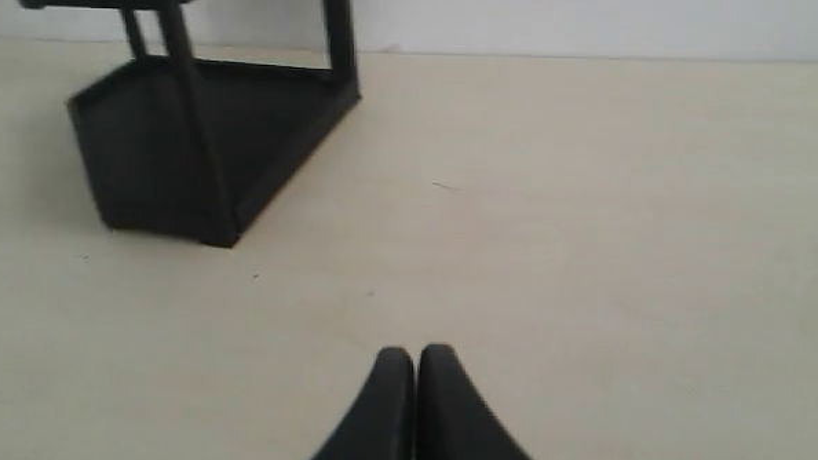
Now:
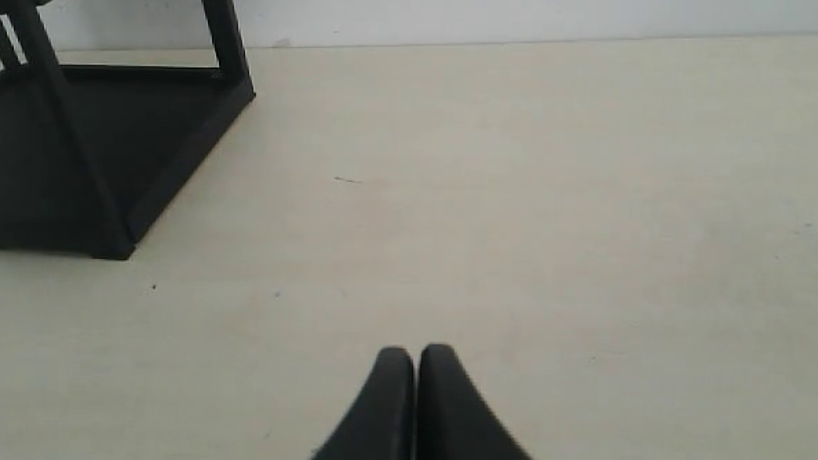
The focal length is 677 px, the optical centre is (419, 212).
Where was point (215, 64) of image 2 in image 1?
[327, 65]
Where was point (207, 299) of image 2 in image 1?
[304, 293]
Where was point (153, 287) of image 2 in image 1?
[255, 275]
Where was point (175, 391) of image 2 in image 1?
[269, 378]
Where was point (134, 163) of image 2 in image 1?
[246, 155]
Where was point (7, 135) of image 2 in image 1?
[134, 118]
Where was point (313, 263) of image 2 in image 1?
[406, 269]
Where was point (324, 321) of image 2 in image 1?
[413, 328]
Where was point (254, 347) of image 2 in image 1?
[345, 345]
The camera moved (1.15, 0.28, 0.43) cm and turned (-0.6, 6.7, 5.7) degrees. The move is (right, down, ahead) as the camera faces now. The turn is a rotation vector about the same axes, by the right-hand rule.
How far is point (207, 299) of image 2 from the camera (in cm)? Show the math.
Same point in image 1: (304, 293)
Lens distortion: small
With the camera's turn undone = (304, 293) rotated by (0.6, -6.7, -5.7) degrees = (229, 303)
Parallax in x = 229 - 207 = 22 px
Pixels from centre = 229 - 419 = -190 px
Depth = (focal length * move right - pixels from centre * move ahead) / parallax = (677 * 1.15 - (-190) * 0.43) / 22 = (778.55 - (-81.7)) / 22 = 860.25 / 22 = 39.1 cm
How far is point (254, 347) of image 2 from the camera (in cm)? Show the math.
Same point in image 1: (345, 345)
Lens distortion: small
With the camera's turn undone = (345, 345) rotated by (0.6, -6.7, -5.7) degrees = (277, 351)
Parallax in x = 277 - 254 = 23 px
Pixels from centre = 277 - 419 = -142 px
Depth = (focal length * move right - pixels from centre * move ahead) / parallax = (677 * 1.15 - (-142) * 0.43) / 23 = (778.55 - (-61.06)) / 23 = 839.61 / 23 = 36.5 cm
